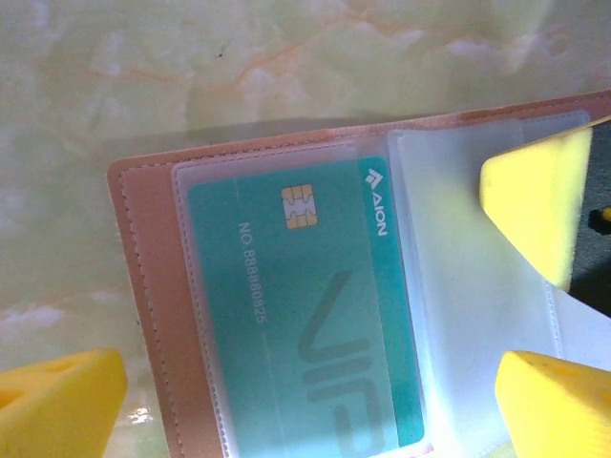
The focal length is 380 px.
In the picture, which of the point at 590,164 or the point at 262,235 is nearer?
the point at 590,164

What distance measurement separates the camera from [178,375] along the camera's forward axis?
0.350 feet

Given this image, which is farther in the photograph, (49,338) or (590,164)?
(49,338)

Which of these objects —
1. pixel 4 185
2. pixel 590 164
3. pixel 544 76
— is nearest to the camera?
pixel 590 164

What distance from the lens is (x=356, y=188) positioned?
0.352 feet

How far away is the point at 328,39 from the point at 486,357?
109mm

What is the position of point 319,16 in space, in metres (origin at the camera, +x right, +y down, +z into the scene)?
(0.004, -0.063, 0.110)

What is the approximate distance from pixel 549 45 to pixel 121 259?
14.9 cm

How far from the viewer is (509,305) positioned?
0.387ft

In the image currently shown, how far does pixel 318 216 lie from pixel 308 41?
52 millimetres

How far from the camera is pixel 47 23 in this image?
100mm

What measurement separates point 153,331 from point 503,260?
10.8 centimetres

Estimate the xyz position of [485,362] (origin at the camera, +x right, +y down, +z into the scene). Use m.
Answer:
(0.057, 0.042, 0.118)

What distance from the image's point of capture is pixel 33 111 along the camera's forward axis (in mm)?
100

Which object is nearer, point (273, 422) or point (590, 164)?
point (590, 164)

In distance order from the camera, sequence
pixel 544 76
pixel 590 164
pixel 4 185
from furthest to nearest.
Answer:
pixel 544 76 → pixel 4 185 → pixel 590 164

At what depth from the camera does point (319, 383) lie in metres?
0.110

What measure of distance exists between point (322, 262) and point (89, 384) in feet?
0.205

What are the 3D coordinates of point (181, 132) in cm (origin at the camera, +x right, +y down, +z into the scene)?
(-3.5, -2.7, 10.6)

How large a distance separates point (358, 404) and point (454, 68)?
0.108 m

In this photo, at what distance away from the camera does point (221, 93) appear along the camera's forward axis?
0.107 m

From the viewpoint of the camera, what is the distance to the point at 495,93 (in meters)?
0.119

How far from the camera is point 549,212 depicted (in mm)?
82
